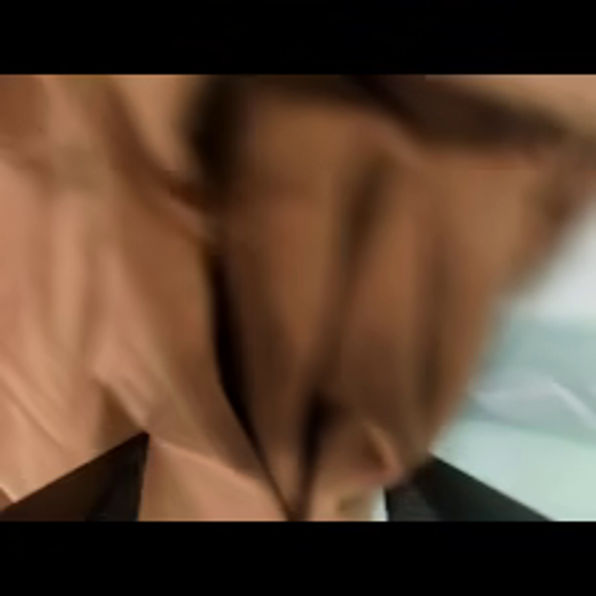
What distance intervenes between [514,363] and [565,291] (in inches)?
0.92

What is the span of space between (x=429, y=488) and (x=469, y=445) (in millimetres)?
24

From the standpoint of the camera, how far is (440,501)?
14.9 cm

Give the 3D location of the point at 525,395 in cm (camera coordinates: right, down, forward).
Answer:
(6.7, 1.6, 15.4)

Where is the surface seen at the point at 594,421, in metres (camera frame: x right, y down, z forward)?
(0.080, 0.022, 0.146)

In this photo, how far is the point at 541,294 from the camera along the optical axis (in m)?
0.14

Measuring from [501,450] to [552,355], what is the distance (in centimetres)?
3.5

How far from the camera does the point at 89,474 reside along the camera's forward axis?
0.515 feet

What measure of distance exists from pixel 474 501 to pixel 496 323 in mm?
43

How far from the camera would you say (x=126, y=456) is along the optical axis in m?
0.17

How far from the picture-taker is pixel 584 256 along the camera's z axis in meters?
0.13

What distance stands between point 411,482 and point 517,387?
0.122 feet

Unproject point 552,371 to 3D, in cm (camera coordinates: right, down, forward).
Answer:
(7.0, 1.0, 14.6)

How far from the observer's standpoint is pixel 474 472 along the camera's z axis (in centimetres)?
17.6

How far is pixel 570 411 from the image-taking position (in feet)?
0.49

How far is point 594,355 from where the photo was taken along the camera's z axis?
13.8 centimetres

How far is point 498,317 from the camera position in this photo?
14.7cm
